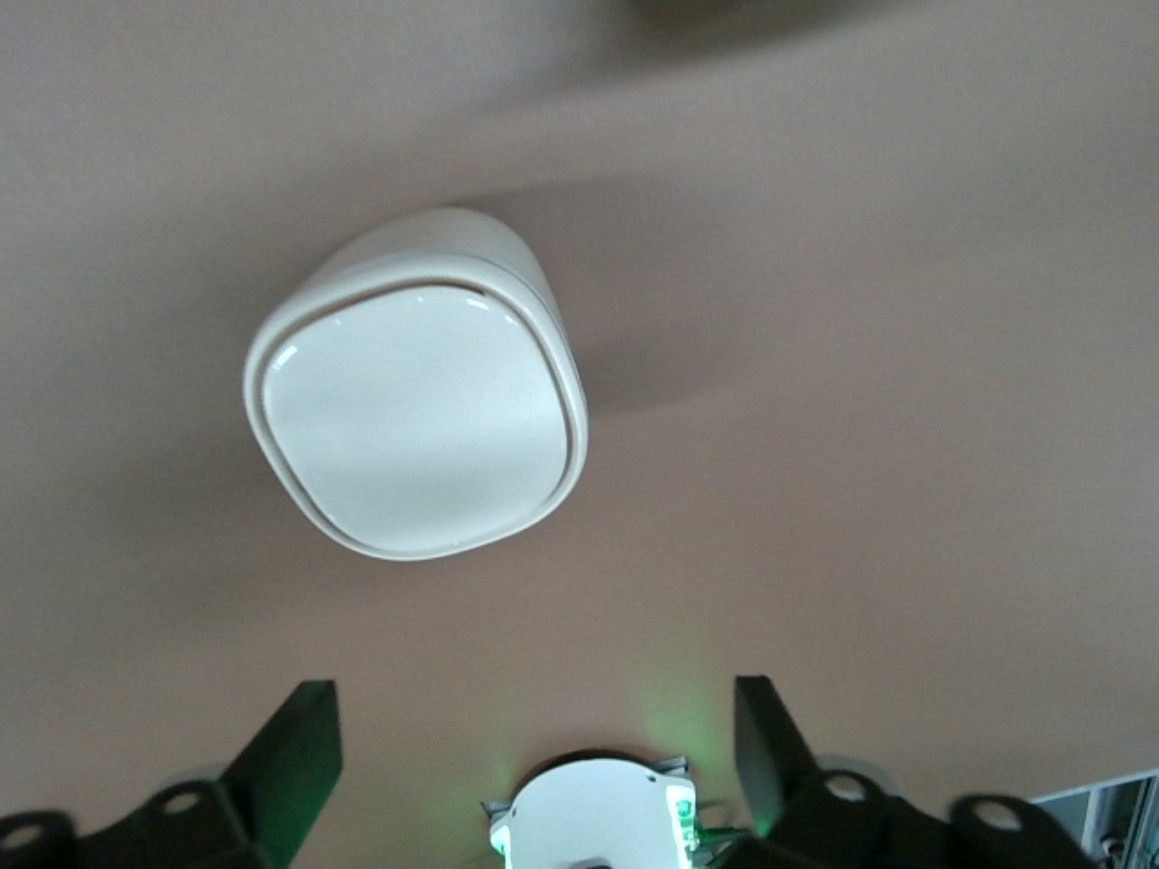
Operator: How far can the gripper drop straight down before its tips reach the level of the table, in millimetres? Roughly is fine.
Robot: 286 mm
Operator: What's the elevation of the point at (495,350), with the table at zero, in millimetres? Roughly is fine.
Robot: 137 mm
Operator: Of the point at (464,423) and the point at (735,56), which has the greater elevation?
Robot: the point at (464,423)
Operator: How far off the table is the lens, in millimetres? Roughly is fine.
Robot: 396 mm
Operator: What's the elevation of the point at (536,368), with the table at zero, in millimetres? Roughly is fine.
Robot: 136 mm
